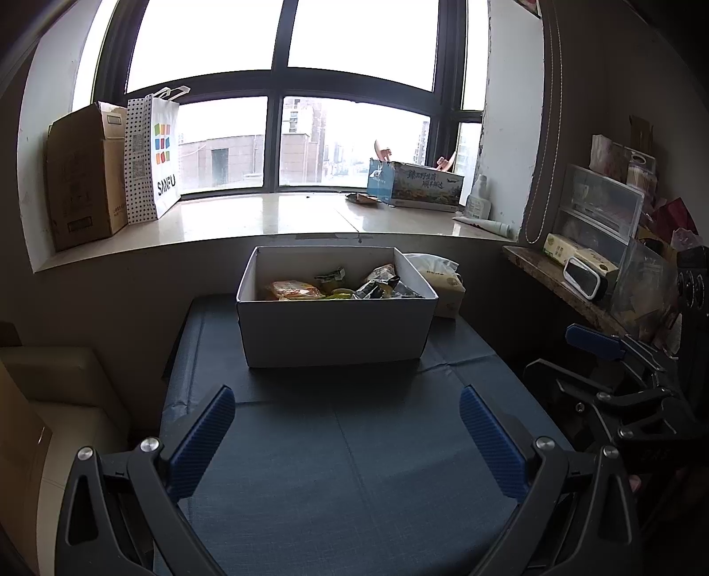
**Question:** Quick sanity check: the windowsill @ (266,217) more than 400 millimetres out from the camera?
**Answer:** Yes

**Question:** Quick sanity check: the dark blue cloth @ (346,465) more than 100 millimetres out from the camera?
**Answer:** Yes

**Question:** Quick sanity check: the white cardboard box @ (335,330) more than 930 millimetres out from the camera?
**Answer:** No

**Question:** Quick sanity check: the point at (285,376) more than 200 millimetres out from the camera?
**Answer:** Yes

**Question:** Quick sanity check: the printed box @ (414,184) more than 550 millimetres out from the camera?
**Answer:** Yes

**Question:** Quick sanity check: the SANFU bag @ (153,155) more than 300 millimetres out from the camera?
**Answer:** Yes

